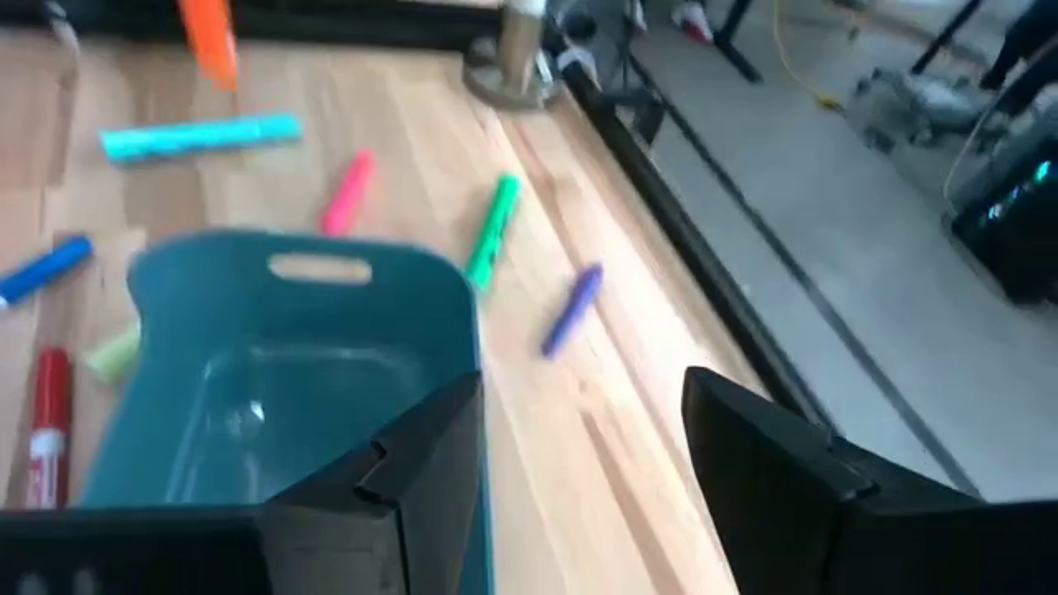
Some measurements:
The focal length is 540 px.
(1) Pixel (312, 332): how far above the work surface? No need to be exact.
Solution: 18 millimetres.
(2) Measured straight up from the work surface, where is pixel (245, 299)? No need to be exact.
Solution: 43 millimetres.
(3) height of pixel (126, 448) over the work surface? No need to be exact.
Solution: 42 millimetres.
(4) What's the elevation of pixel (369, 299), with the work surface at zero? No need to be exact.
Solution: 47 millimetres.
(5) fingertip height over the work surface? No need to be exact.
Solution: 188 millimetres.
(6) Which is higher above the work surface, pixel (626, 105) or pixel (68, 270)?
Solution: Pixel (626, 105).
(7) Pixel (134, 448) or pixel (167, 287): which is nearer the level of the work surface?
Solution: Pixel (134, 448).
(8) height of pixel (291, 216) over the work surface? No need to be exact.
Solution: 0 millimetres.
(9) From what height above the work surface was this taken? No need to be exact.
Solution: 279 millimetres.
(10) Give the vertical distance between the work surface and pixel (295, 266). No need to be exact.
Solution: 50 millimetres.
